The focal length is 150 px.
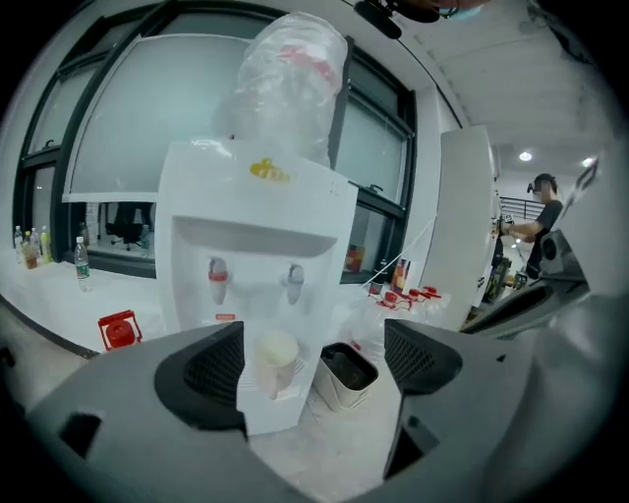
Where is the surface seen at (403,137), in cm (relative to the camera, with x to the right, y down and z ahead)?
(83.7, -108.9, 107.5)

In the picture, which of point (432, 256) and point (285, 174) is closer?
point (285, 174)

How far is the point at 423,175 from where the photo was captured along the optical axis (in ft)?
3.416

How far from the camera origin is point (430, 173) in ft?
3.216

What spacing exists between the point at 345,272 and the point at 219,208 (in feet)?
4.007

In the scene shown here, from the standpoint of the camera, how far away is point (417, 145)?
1059 mm

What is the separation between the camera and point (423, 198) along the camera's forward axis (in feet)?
3.457

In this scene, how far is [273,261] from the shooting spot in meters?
0.240

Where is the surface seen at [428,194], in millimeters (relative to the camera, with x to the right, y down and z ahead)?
(945, -479, 1009)

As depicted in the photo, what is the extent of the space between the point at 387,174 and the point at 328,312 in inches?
50.09

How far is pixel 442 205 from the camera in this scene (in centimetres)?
92.2

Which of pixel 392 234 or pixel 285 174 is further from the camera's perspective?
pixel 392 234

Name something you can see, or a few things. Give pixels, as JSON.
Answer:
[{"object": "big clear water bottle", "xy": [290, 83]}]

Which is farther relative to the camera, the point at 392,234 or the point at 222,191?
the point at 392,234

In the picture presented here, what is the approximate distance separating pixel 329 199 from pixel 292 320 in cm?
23.4

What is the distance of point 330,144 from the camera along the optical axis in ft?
2.506

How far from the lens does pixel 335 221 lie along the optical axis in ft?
0.762

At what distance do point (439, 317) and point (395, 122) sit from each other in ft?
5.229
